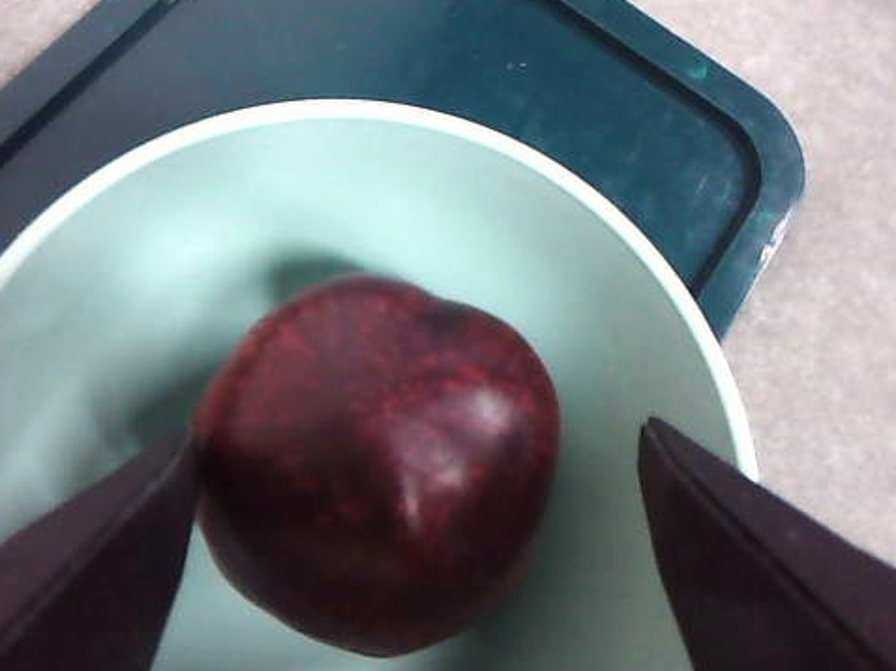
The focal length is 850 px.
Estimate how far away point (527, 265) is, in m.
0.16
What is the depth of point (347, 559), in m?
0.12
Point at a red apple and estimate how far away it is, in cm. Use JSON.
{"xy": [377, 428], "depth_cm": 11.8}
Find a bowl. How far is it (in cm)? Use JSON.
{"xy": [85, 343], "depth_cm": 14.3}
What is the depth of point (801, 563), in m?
0.08
